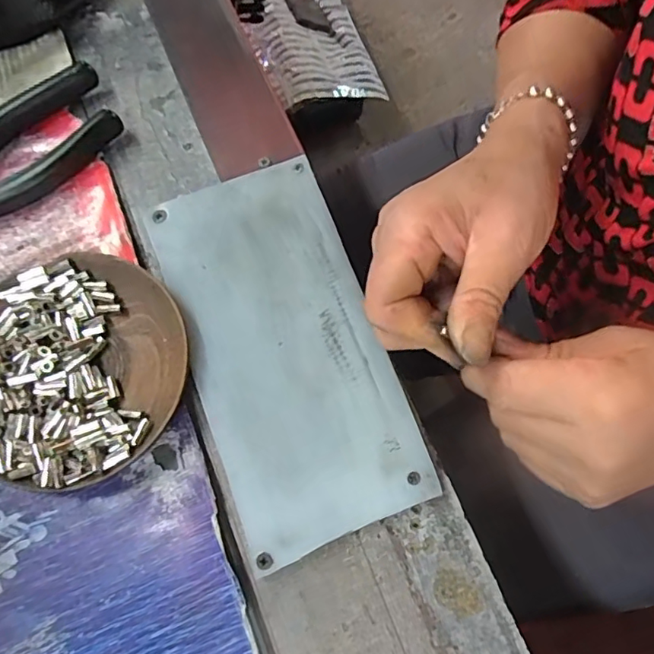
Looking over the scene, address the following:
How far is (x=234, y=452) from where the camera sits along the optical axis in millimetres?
250

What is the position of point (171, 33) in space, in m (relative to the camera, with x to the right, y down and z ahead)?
(-0.092, -0.173, 0.356)

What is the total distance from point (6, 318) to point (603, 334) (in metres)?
0.284

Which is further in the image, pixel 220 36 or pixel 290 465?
pixel 220 36

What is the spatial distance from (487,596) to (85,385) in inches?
8.45

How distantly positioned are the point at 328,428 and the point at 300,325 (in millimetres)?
56

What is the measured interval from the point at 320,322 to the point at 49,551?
16.9cm

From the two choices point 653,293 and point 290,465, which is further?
point 653,293

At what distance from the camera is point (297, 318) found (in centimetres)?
27.4

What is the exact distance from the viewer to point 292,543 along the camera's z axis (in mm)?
231

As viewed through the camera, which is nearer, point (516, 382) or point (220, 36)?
point (516, 382)

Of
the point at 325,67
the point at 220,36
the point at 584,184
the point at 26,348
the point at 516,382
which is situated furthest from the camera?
the point at 325,67

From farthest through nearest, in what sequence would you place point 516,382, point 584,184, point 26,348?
point 584,184 → point 26,348 → point 516,382

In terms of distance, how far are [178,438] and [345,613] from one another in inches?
4.55

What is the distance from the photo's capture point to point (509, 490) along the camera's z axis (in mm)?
421

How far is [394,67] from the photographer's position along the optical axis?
3.861 ft

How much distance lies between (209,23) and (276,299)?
0.626 ft

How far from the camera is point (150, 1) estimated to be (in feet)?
1.207

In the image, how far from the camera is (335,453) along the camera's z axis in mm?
245

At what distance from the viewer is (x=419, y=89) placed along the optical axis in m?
1.151

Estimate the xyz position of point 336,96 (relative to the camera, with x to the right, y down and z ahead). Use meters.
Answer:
(0.023, -0.410, 1.039)

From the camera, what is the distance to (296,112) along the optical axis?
1.025 m

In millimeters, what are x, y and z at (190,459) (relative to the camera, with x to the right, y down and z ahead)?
(-65, 66, 255)
